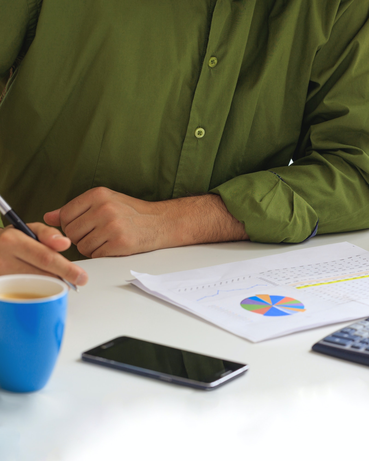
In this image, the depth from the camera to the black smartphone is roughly 55.8cm.
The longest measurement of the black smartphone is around 12.2cm.
